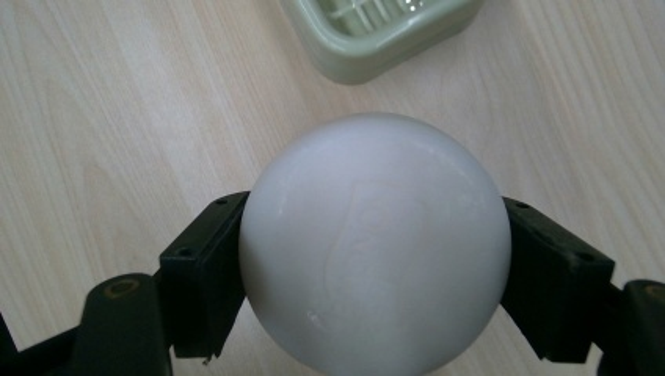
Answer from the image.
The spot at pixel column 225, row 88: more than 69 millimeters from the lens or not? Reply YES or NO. YES.
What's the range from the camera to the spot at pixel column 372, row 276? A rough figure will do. About 70 millimeters.
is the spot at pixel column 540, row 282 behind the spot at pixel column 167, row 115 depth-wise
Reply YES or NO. NO.
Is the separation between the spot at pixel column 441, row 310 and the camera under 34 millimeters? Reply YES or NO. NO.
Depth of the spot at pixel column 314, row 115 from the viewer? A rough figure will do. About 162 millimeters.
